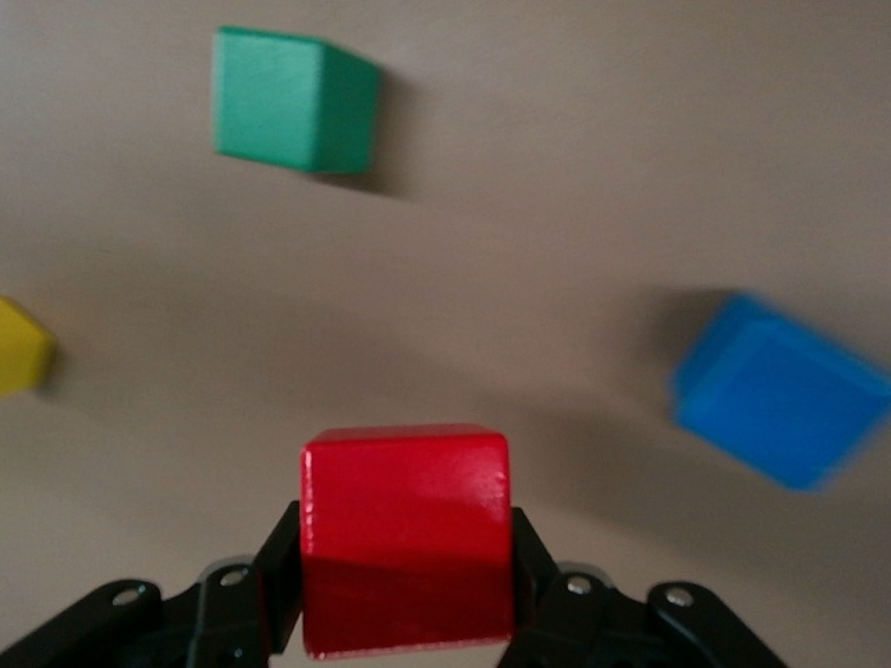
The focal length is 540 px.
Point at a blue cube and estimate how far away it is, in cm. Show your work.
Position in the image: (769, 390)
Edge pixels: (741, 460), (816, 333)
Apparent size = sqrt((816 - 741)**2 + (460 - 333)**2) = 147 px
Physical size ~ 5.1 cm
Depth = focal length * physical size / apparent size = 540 * 5.1 / 147 = 18.7 cm
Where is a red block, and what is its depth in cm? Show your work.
Position in the image: (407, 504)
Edge pixels: (300, 544), (509, 536)
Apparent size = sqrt((509 - 300)**2 + (544 - 536)**2) = 209 px
Physical size ~ 5.1 cm
Depth = focal length * physical size / apparent size = 540 * 5.1 / 209 = 13.2 cm
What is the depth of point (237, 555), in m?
0.37
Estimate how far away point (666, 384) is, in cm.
24.1
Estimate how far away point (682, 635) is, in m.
0.10
